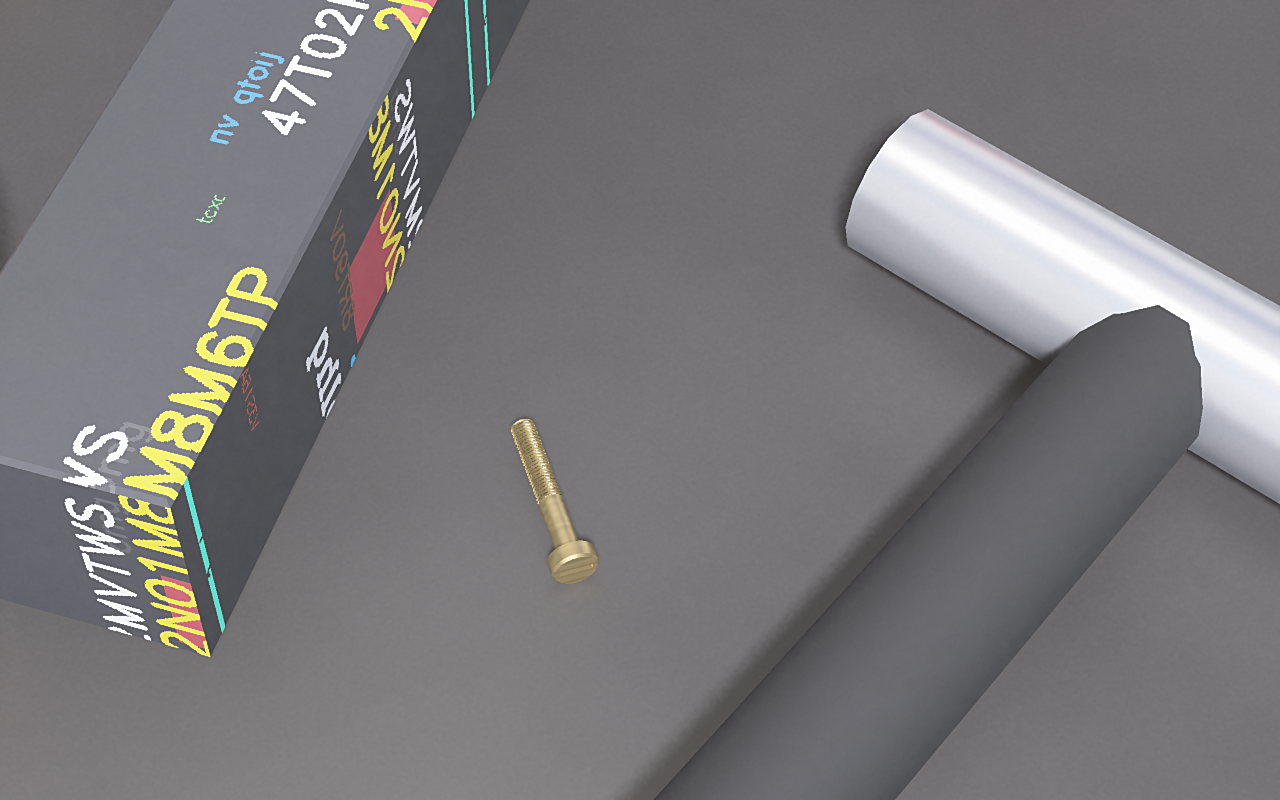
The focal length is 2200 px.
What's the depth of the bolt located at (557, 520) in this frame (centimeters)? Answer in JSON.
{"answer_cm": 33.8}
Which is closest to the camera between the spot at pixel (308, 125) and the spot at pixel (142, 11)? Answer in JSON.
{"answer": "spot at pixel (308, 125)"}
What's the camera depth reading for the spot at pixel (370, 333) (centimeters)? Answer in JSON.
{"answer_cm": 36.7}
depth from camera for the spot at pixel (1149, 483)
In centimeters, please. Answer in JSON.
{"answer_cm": 33.1}
